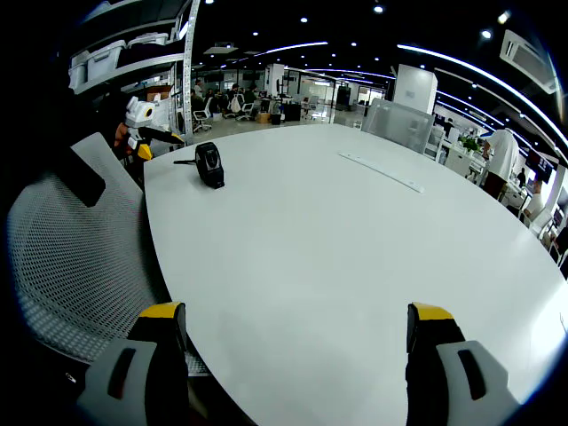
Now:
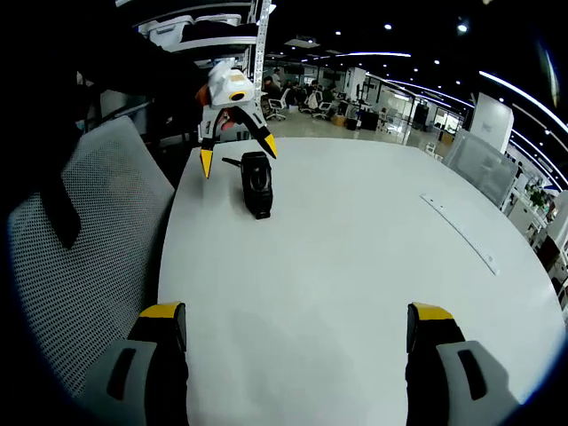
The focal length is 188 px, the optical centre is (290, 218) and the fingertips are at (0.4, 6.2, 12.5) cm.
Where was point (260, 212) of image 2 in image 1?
[217, 183]
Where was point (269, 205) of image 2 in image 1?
[222, 177]
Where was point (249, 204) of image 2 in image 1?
[208, 180]
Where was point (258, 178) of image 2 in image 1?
[212, 158]
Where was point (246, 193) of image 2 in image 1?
[204, 174]
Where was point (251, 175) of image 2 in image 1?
[206, 156]
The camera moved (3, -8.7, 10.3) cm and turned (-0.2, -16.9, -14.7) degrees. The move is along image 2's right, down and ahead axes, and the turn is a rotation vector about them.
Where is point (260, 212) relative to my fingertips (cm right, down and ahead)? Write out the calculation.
In image 1: (217, 183)
Lens distortion: too large to triangulate
Depth by eye ≈ 29.9 cm
Right of the camera = (x − centre x) × depth ÷ focal length = (260 − 290) × 29.9 ÷ 188 = -4.8 cm
Down from the camera = (y − centre y) × depth ÷ focal length = (212 − 218) × 29.9 ÷ 188 = -1.0 cm
From the fingertips = (right, down, depth) − fingertips = (-4.8, -1.0, 29.9) − (0.4, 6.2, 12.5) = (-5.2, -7.2, 17.4) cm
Between the fingers? no
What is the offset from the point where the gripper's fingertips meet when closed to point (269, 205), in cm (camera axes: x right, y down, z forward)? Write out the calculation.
In image 1: (222, 177)
Lens distortion: too large to triangulate
Depth by eye ≈ 30.5 cm
Right of the camera = (x − centre x) × depth ÷ focal length = (269 − 290) × 30.5 ÷ 188 = -3.4 cm
Down from the camera = (y − centre y) × depth ÷ focal length = (205 − 218) × 30.5 ÷ 188 = -2.1 cm
From the fingertips = (right, down, depth) − fingertips = (-3.4, -2.1, 30.5) − (0.4, 6.2, 12.5) = (-3.8, -8.3, 18.0) cm
Between the fingers? no
